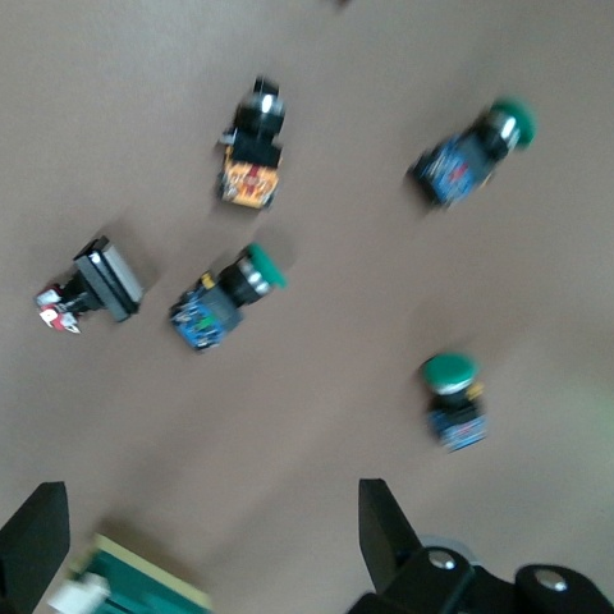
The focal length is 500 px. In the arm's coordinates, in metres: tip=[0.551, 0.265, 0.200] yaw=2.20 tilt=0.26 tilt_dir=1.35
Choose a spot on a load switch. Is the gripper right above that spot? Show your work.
Load switch: at (134, 591)
Spot straight below the gripper: (180, 320)
Error right in the image ≈ -0.048 m
Error up in the image ≈ -0.217 m
Image right, in the arm's axes = (cos(yaw), sin(yaw)) = (cos(2.20), sin(2.20)) = (-0.589, 0.808)
Image up, in the arm's axes = (-sin(yaw), cos(yaw)) = (-0.808, -0.589)
Move = error right × image right + error up × image up = -0.048 × (-0.589, 0.808) + (-0.217) × (-0.808, -0.589) = (0.204, 0.089) m
New position = tip + move = (0.551, 0.265) + (0.204, 0.089) = (0.755, 0.354) m
Distance to move = √(0.204² + 0.089²) = 0.223 m
Lined up (within 0.02 m)? 0.223 ≥ 0.02, so no
